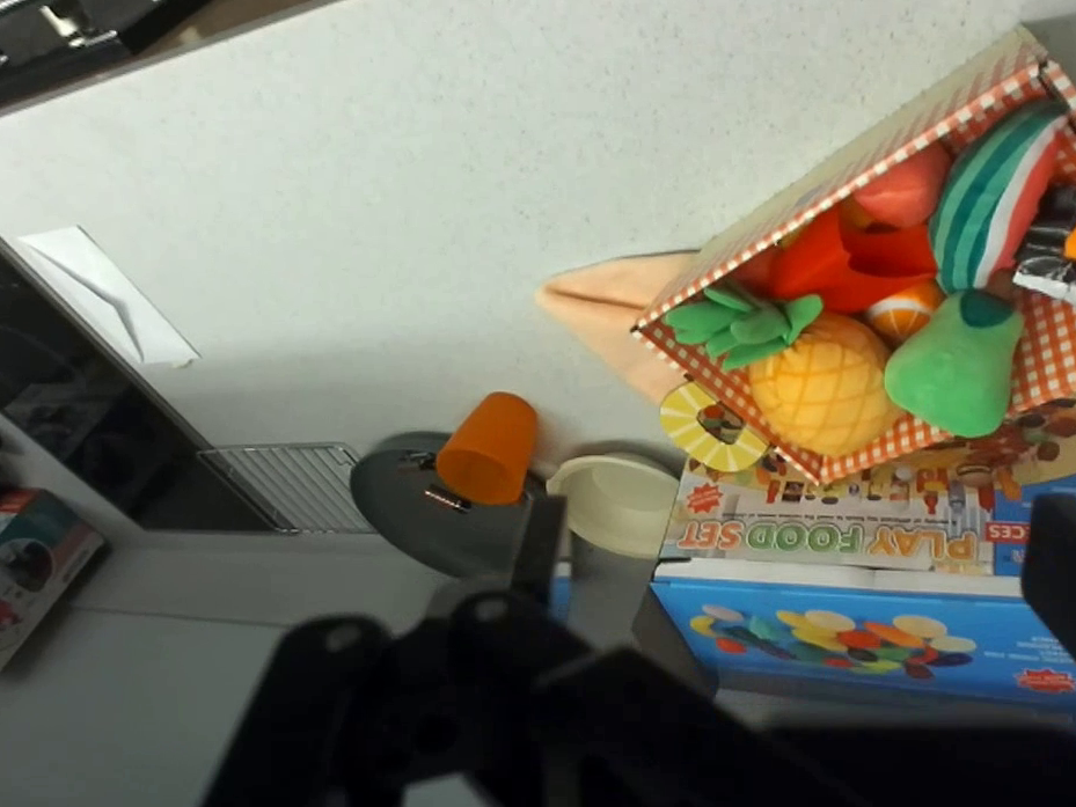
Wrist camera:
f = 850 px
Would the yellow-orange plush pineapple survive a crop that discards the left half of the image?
yes
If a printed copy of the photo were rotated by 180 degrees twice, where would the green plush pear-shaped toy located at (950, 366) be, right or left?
right
